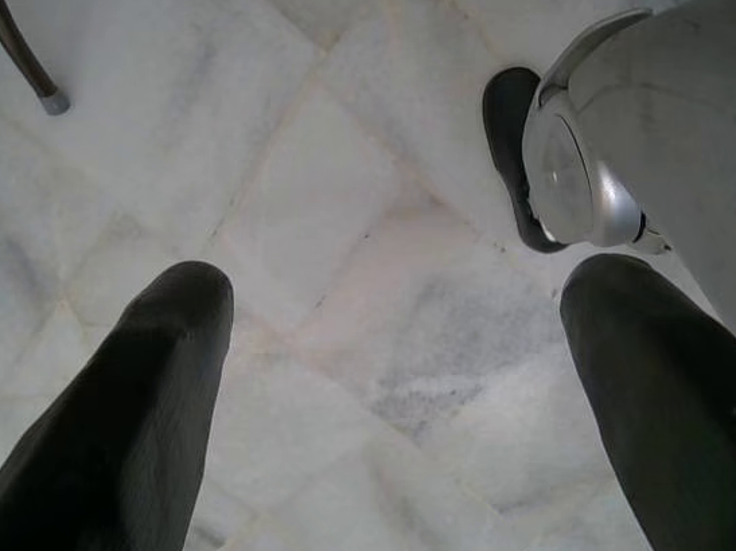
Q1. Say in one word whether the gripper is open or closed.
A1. Open

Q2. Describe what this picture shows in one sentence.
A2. Two dark gripper fingers are spread above a pale, veined marble floor, with a silver-grey object with a black part at the upper right and the end of a thin brown rod at the upper left.

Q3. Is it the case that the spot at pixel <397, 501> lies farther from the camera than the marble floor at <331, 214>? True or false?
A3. True

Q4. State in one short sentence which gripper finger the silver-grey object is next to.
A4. The silver-grey object is next to the right gripper finger.

